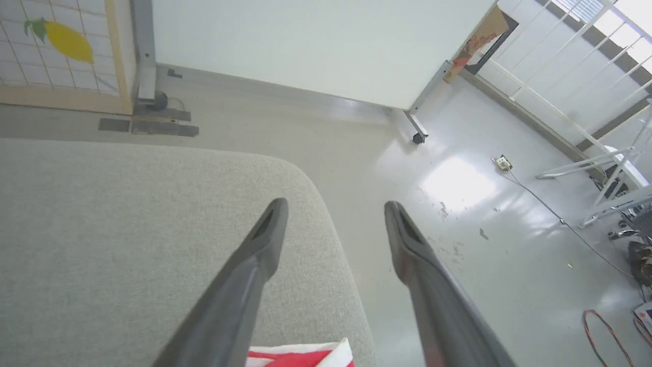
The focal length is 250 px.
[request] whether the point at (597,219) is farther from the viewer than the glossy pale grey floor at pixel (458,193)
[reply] yes
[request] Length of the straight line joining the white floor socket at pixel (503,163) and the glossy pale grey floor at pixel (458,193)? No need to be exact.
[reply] They're about 0.7 m apart.
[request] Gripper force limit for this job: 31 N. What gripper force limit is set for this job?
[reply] 31 N
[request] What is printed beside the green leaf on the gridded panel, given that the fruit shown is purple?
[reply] The fruit is yellow, not purple
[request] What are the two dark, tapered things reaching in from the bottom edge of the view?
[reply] Gripper fingers
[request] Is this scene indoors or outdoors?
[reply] Indoors
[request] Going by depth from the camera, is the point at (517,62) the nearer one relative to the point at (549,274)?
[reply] no
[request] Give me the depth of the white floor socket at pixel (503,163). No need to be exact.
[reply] I'd estimate 1.6 m.
